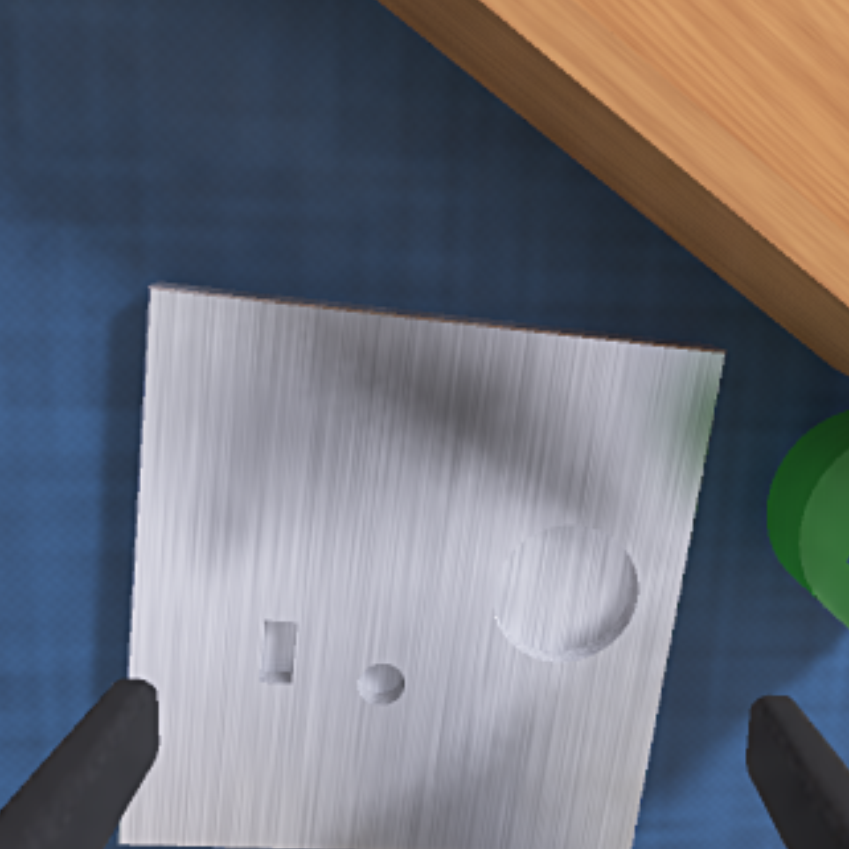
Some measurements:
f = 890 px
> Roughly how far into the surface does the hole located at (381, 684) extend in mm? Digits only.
5
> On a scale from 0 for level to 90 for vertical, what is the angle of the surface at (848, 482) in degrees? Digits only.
90
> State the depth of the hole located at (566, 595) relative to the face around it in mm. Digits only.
5
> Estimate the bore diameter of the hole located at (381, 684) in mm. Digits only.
9
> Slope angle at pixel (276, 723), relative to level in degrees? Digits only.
0
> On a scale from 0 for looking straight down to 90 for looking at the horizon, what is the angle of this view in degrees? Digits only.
15
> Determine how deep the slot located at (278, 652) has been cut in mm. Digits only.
4
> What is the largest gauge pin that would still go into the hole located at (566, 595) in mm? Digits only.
30
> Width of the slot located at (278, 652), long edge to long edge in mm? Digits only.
6
